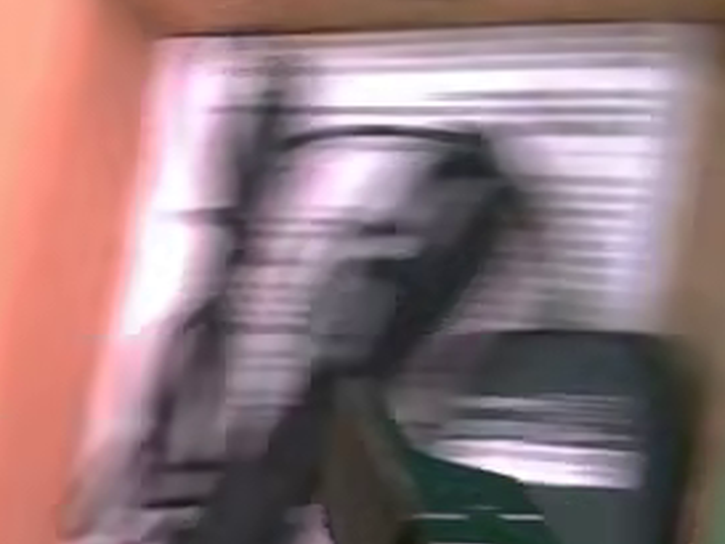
The point at 144,335 appears at a camera distance of 0.358 m.
In the real scene, the point at 333,197 and the point at 357,70 are separated by 0.037 m, point to point.
A straight line from the point at 588,274 to the point at 200,311 would be 0.112 m long.
Between the point at 195,264 and the point at 588,274, the lens is nearest to the point at 588,274.
The depth of the point at 200,311 is 0.351 m.
A straight line from the point at 216,293 to the point at 144,335 would be 0.028 m long.
